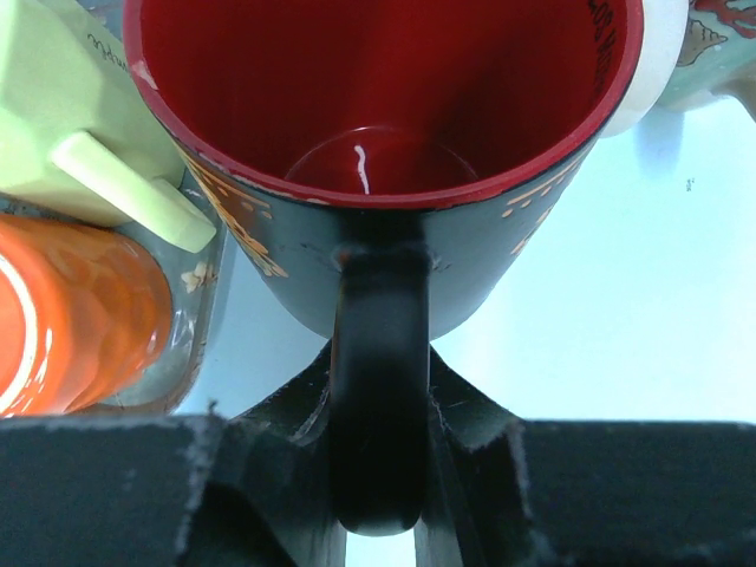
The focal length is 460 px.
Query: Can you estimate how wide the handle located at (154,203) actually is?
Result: 1.5 cm.
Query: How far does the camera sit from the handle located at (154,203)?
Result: 17.5 cm.
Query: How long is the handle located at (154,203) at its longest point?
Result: 6.6 cm.
